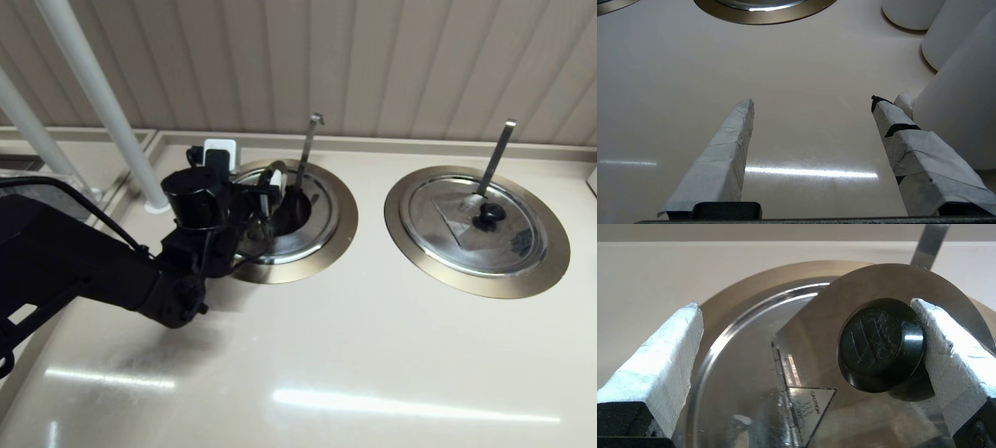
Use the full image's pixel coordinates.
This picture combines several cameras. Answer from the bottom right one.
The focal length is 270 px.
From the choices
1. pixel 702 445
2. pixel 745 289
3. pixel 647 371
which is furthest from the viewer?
pixel 745 289

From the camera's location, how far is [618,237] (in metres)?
0.284

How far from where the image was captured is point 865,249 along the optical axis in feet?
0.950

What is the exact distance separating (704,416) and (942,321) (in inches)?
5.61

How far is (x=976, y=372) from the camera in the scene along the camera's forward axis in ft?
0.318

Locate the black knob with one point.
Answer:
[876, 343]

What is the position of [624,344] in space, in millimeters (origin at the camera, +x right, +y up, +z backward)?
(-136, -6, -205)

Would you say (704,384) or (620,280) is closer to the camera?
(704,384)

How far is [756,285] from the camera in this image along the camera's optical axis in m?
0.235

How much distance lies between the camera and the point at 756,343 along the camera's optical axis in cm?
20.3

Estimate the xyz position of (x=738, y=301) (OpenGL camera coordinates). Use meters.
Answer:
(-0.049, 0.030, -0.224)

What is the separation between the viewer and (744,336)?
0.205m

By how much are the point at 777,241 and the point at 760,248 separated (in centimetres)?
2.1

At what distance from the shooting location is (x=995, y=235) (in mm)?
292

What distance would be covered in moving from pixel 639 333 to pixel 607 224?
157mm

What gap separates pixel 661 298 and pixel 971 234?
0.326 meters

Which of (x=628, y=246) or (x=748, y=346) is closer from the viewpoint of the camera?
(x=748, y=346)

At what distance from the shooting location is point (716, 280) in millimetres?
252

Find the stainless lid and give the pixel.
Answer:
[872,285]
